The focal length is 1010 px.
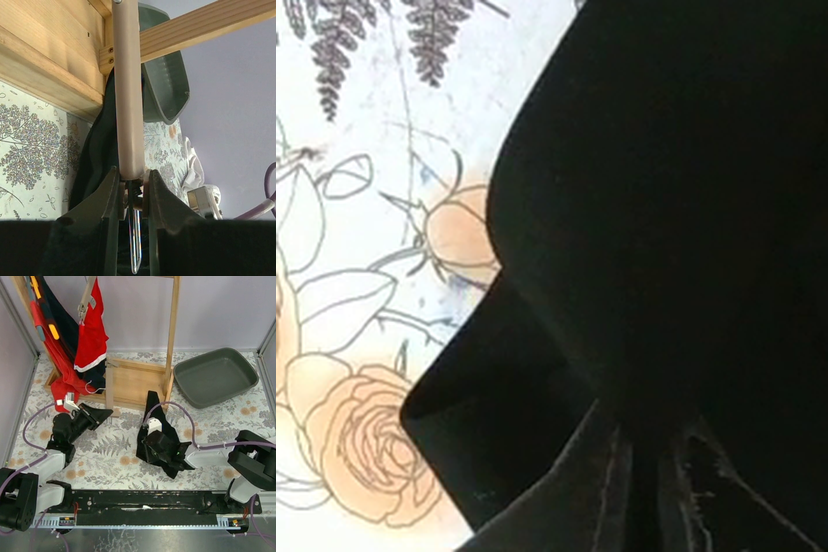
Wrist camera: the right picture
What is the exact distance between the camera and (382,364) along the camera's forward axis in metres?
0.17

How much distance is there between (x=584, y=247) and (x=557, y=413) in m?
0.03

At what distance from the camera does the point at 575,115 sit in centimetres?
14.2

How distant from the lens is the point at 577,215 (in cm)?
13.9

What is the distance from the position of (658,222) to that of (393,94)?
54 mm

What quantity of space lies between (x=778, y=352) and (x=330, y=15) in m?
0.09

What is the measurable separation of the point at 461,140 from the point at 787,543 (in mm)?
94

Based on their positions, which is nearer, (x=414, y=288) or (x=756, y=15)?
(x=756, y=15)

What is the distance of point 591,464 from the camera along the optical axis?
0.11 metres

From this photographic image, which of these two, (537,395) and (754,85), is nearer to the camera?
(754,85)

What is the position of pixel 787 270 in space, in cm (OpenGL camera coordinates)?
(3.4, 0.1, -14.1)

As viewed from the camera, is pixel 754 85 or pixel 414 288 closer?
pixel 754 85

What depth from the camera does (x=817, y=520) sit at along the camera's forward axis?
0.14 metres

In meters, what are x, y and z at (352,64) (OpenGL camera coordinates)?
(-0.032, 0.034, -0.168)

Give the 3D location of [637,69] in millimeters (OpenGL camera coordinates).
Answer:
(12, 28, -138)

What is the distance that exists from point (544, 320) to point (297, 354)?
5.3 centimetres

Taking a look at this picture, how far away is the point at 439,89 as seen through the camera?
0.16 metres

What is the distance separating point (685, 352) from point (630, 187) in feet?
0.08

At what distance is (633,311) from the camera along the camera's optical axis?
0.13 metres

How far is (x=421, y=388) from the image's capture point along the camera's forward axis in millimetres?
167

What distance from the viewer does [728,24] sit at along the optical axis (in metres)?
0.13
